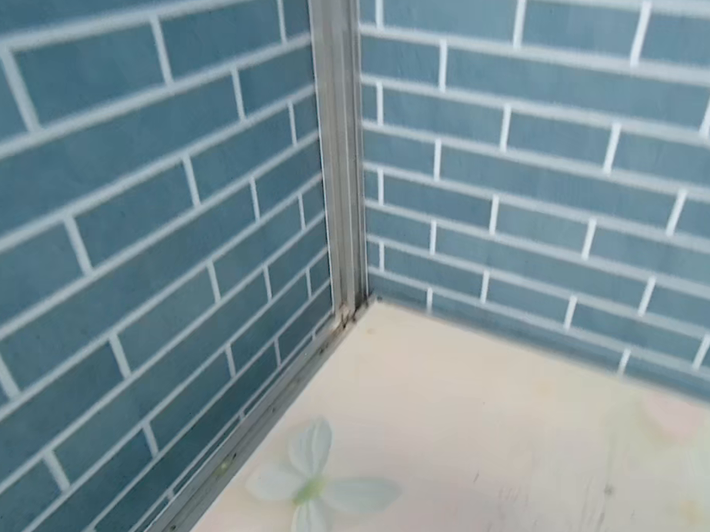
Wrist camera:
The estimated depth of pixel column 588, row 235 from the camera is forty-three centimetres.
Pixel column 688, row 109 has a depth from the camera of thirty-five centimetres.
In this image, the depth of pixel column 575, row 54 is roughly thirty-seven centimetres.
